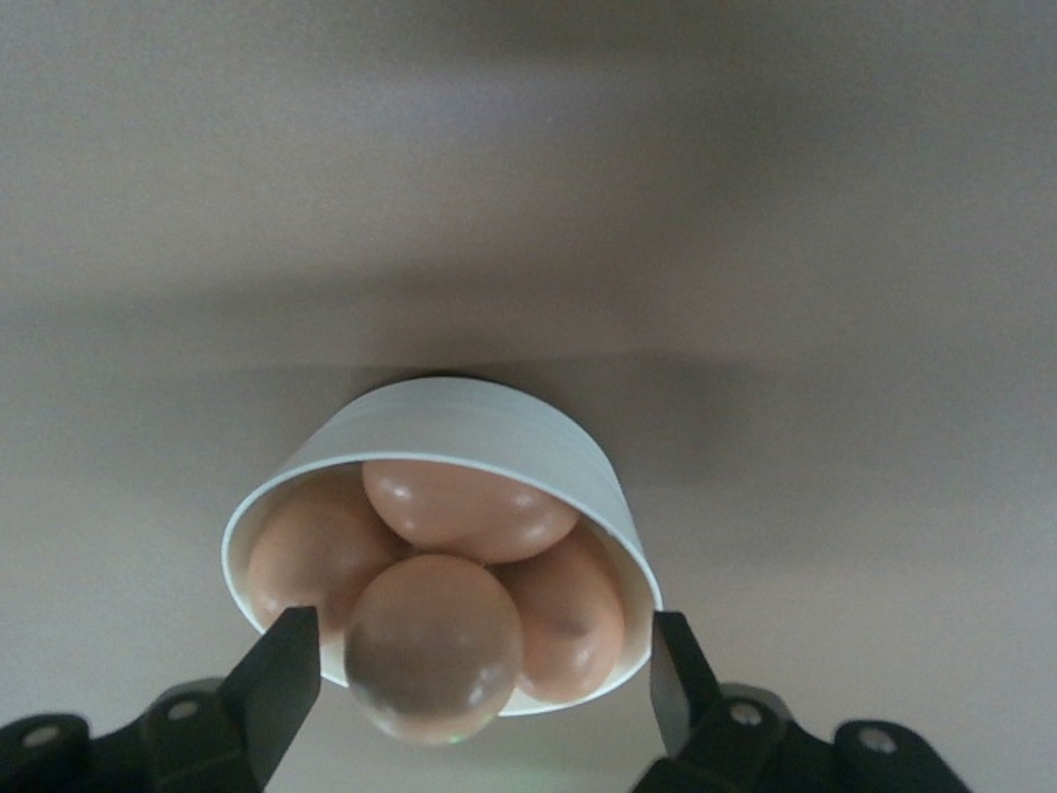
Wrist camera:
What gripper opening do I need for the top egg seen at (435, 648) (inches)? Roughly 1.6 inches.
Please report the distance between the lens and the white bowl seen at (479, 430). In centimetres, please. Roughly 15.2 centimetres.
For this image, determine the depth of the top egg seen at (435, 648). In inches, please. Roughly 5.5 inches.
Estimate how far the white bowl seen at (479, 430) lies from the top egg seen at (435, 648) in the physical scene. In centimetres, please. Roughly 5.0 centimetres.
